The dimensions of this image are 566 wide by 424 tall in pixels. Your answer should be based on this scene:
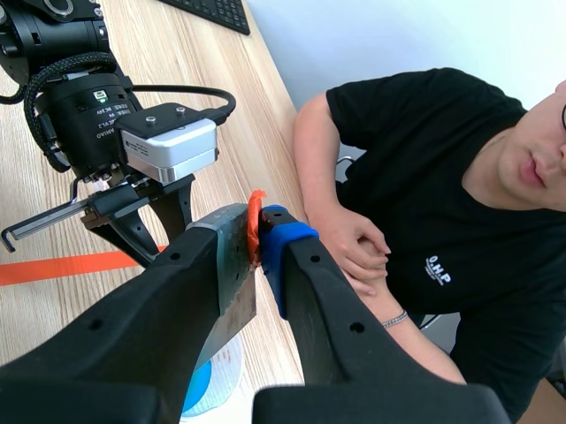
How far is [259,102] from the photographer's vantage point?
67.9cm

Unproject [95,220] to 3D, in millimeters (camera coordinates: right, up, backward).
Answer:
(-138, -8, -247)

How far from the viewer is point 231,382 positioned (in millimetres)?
306

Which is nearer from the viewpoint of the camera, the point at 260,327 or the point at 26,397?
the point at 26,397

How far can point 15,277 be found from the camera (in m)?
0.312

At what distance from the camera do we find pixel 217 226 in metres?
0.105

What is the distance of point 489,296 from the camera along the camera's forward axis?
547 mm

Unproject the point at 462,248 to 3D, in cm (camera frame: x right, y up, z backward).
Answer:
(28.4, -6.3, -56.1)

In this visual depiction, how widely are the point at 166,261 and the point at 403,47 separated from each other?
2.972ft

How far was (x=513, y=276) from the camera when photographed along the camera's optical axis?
52.7 centimetres

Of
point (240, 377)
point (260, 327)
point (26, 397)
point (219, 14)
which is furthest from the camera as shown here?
point (219, 14)

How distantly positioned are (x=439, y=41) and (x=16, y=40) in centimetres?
84.6

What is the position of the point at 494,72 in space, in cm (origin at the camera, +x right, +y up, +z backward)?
(49.3, 32.8, -81.6)

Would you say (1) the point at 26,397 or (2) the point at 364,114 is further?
(2) the point at 364,114

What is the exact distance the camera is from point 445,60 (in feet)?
2.720

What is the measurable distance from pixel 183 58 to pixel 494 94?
53.2cm

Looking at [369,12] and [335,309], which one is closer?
[335,309]

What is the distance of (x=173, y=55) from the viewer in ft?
1.953

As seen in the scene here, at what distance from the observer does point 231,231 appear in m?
0.111

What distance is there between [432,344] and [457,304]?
0.097 metres

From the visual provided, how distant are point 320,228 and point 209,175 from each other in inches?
7.49

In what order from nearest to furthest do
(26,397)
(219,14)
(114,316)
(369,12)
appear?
(26,397) < (114,316) < (219,14) < (369,12)

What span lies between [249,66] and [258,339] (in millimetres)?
547
